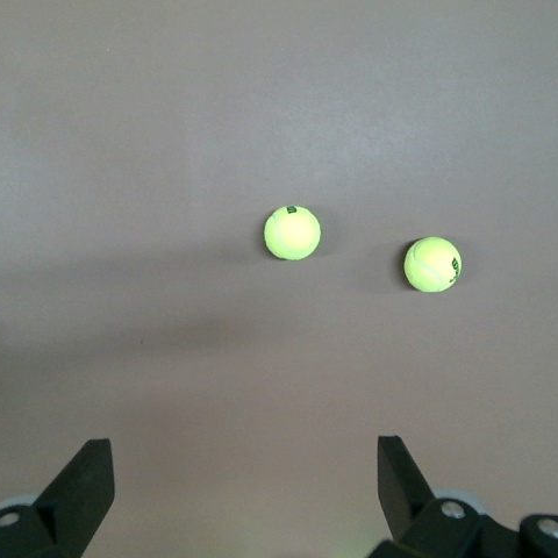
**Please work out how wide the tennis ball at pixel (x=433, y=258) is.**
64 mm.

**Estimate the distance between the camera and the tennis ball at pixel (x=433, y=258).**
534 mm.

